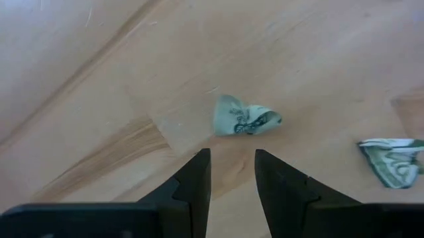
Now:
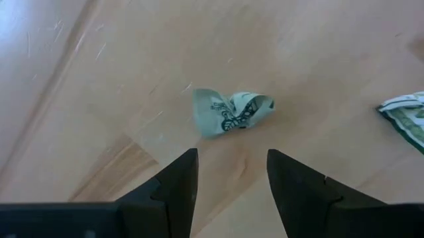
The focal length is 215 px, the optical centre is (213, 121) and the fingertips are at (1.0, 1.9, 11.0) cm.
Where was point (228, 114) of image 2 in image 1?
[242, 119]
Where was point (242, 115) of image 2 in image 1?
[253, 123]
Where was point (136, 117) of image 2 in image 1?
[162, 104]
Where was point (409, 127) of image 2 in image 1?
[378, 163]
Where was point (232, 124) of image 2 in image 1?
[243, 129]
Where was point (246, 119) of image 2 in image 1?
[255, 127]
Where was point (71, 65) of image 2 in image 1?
[119, 47]
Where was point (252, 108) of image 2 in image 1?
[263, 120]
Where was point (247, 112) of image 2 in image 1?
[258, 121]
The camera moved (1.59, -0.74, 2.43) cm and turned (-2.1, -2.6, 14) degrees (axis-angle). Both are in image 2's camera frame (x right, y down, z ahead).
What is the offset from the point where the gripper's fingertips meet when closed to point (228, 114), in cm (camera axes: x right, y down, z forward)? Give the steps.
Match in image 1: (242, 119)
Lens distortion: small
With the camera's turn undone = (242, 119) rotated by (2.1, 2.6, -14) degrees = (250, 103)
Parallax in x = 250 - 228 = 22 px
Pixels from centre = 250 - 213 = 37 px
Depth = (focal length * move right - pixels from centre * move ahead) / parallax = (215 * 1.59 - 37 * 2.43) / 22 = (341.85 - 89.91) / 22 = 251.94 / 22 = 11.5 cm
Right of the camera = (x - centre x) * depth / focal length = (228 - 213) * 11.5 / 215 = 0.8 cm
Down from the camera = (y - centre y) * depth / focal length = (114 - 121) * 11.5 / 215 = -0.4 cm
Offset = (right, down, depth) - fingertips = (0.8, -0.4, 11.5) - (1.0, 1.9, 11.0) = (-0.2, -2.3, 0.5) cm
Would the fingertips close on that exact spot? no
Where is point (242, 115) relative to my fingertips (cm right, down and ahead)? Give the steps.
Match in image 1: (253, 123)
Lens distortion: small
With the camera's turn undone = (253, 123) rotated by (2.1, 2.6, -14) degrees = (261, 104)
Parallax in x = 261 - 242 = 19 px
Pixels from centre = 261 - 213 = 48 px
Depth = (focal length * move right - pixels from centre * move ahead) / parallax = (215 * 1.59 - 48 * 2.43) / 19 = (341.85 - 116.64) / 19 = 225.21 / 19 = 11.9 cm
Right of the camera = (x - centre x) * depth / focal length = (242 - 213) * 11.9 / 215 = 1.6 cm
Down from the camera = (y - centre y) * depth / focal length = (115 - 121) * 11.9 / 215 = -0.3 cm
Offset = (right, down, depth) - fingertips = (1.6, -0.3, 11.9) - (1.0, 1.9, 11.0) = (0.6, -2.2, 0.9) cm
Would the fingertips close on that exact spot? no
